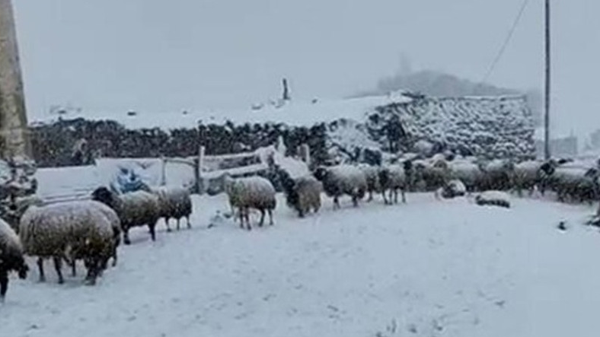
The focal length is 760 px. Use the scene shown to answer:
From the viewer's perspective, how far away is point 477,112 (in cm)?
3087

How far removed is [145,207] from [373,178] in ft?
24.2

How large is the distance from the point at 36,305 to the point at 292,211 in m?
9.29

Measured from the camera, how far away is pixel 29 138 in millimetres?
12909

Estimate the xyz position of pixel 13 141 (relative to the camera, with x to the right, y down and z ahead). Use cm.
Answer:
(-458, -42, 1241)

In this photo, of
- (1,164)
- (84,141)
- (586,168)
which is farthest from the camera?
(84,141)

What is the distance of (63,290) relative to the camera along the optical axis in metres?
9.40

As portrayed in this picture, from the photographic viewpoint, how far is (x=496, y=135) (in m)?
31.1

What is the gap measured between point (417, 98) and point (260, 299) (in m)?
21.0

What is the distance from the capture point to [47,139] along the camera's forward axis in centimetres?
2740

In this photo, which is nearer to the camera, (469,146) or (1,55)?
(1,55)

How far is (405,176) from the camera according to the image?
67.2 ft

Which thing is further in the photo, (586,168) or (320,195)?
(586,168)

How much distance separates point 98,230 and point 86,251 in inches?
12.3

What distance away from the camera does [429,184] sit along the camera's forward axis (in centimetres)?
2160

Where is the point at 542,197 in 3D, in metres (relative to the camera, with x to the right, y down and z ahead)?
(7.22, 0.86, 22.53)

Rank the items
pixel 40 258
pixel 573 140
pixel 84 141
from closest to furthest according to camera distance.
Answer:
pixel 40 258, pixel 84 141, pixel 573 140

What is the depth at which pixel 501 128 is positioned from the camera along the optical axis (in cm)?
3137

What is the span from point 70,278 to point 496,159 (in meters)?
21.2

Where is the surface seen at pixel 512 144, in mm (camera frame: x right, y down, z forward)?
(8781, -1007, 31484)

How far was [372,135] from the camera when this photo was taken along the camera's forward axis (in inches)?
1028

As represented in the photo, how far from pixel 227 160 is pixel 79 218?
13.4 m

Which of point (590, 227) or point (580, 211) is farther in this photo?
point (580, 211)
